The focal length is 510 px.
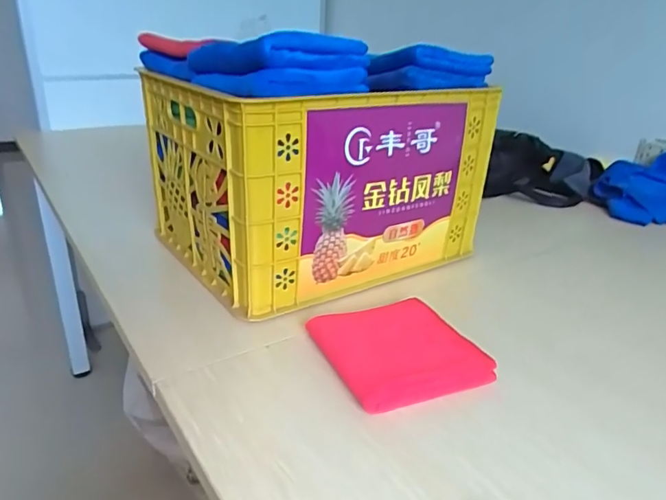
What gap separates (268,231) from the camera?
0.659 m

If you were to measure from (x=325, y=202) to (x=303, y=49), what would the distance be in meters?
0.199

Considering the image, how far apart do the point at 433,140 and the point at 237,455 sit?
21.37 inches

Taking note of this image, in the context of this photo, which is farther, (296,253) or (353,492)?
(296,253)

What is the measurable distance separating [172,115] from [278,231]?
0.303 meters

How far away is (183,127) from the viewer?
0.781m

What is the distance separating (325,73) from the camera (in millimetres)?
680

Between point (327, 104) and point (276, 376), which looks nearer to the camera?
point (276, 376)

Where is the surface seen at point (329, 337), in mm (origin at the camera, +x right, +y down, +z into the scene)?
(-5, 111, 648)

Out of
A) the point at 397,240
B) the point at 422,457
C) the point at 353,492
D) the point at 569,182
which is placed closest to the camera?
the point at 353,492

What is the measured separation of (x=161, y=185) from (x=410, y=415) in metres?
0.611

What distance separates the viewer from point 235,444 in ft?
1.607

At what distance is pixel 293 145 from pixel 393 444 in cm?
37.0

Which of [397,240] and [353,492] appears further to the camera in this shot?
[397,240]

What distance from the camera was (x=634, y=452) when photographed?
1.605 ft

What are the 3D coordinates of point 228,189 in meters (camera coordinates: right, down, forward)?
(-0.137, -0.079, 0.677)

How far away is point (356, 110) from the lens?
70.1 centimetres

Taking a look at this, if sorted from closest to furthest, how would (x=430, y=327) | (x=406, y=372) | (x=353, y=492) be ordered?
(x=353, y=492), (x=406, y=372), (x=430, y=327)

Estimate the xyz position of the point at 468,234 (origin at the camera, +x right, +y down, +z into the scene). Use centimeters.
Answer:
(25.3, -2.9, 95.8)

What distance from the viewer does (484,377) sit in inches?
22.99

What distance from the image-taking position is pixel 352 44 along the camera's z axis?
72.1 cm

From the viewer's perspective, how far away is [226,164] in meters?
0.660

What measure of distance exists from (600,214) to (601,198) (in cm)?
10.4
